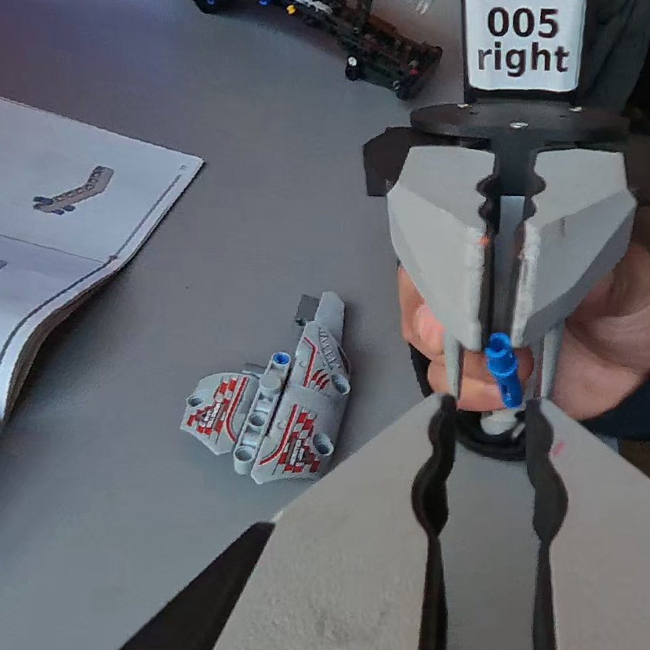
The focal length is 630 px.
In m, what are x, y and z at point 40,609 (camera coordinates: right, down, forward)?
(-0.081, 0.085, 0.200)

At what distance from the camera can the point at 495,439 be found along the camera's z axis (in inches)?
10.05

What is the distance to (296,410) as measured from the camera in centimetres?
24.6

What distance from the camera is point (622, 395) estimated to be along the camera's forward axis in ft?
0.78

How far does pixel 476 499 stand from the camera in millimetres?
239

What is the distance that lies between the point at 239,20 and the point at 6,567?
1.389 feet

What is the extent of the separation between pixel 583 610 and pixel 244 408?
0.18 m

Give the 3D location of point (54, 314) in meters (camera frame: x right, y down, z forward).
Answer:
(-0.092, 0.001, 0.268)

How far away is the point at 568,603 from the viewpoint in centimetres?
7.1

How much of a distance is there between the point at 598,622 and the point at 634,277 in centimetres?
17.4

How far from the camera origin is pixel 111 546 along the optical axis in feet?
0.71

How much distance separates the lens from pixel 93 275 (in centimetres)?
30.1

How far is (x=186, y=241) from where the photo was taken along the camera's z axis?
0.34m

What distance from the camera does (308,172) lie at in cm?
39.8

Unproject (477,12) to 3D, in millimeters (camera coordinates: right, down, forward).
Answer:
(54, -101, 230)
